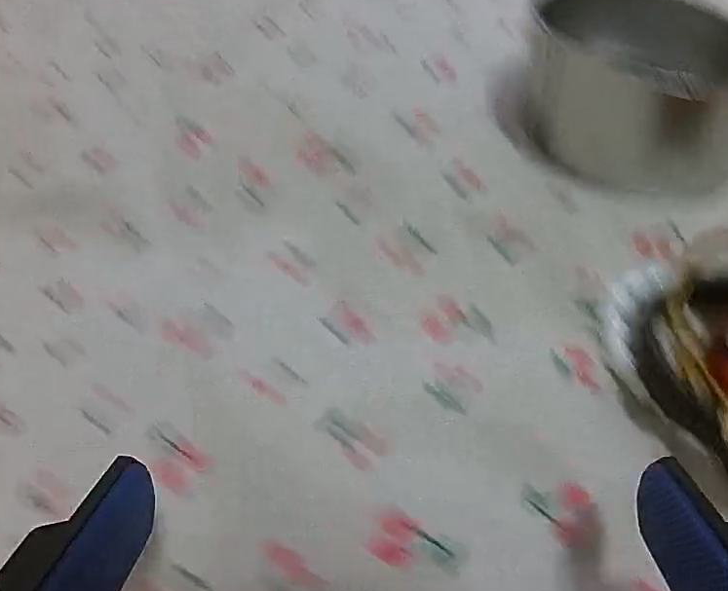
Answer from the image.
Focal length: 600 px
How far into the scene is the round metal tin at pixel <645, 100>, counting from the camera? Reply in plain English.

Looks like 173 mm.

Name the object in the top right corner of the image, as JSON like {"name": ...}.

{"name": "round metal container"}

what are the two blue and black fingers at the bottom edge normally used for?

gripping and picking up objects

Which has more distance from the camera: pixel <217, 252> or pixel <308, 393>? Reply in plain English.

Pixel <217, 252> sits farther back.

Determine whether pixel <642, 440> is positioned farther from the camera than the cherry-print bed sheet at pixel <241, 285>. True or false?

False

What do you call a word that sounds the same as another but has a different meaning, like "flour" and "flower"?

It's called a homophone.

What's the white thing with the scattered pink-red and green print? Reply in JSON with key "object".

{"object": "patterned cloth"}

